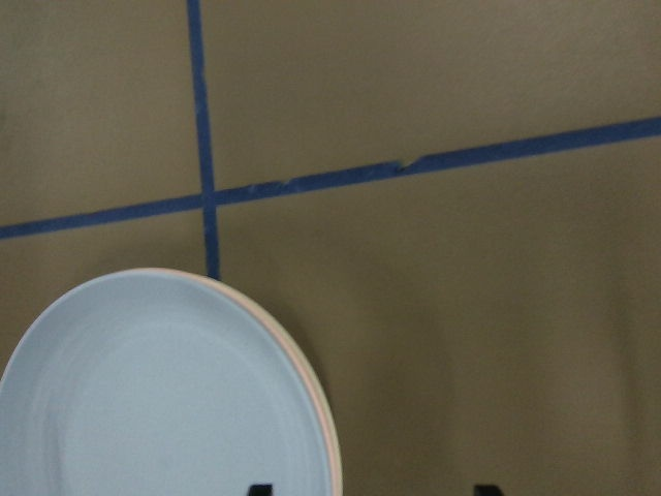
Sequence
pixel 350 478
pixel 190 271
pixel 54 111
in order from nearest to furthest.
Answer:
pixel 350 478 → pixel 190 271 → pixel 54 111

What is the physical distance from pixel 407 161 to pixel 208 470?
0.717 ft

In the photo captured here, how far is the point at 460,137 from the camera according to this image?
0.27 metres

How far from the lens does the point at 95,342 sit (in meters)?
0.31

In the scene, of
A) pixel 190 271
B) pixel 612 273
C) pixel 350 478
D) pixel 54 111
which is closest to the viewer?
pixel 612 273

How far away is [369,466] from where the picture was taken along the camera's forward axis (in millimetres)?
277

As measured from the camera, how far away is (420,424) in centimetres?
27.1

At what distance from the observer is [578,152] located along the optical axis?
25.5cm

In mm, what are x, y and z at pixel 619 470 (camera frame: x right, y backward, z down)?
(147, -243, 115)

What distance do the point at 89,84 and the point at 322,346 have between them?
0.840ft

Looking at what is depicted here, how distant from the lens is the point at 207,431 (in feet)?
0.94

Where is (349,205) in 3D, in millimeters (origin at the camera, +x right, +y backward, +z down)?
(11, -288, -25)

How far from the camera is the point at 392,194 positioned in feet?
0.92

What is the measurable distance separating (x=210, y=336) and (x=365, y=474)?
0.12m

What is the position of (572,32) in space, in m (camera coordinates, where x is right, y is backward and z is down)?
(0.131, -0.258, -0.116)

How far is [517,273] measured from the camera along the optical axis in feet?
0.86

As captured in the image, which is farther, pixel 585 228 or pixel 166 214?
pixel 166 214

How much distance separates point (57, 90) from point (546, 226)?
35.4 centimetres

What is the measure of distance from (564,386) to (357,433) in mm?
117

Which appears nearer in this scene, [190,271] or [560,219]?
[560,219]

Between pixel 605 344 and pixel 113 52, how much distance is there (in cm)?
36.9

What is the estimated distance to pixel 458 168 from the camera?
27.2 centimetres

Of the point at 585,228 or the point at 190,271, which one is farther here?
the point at 190,271
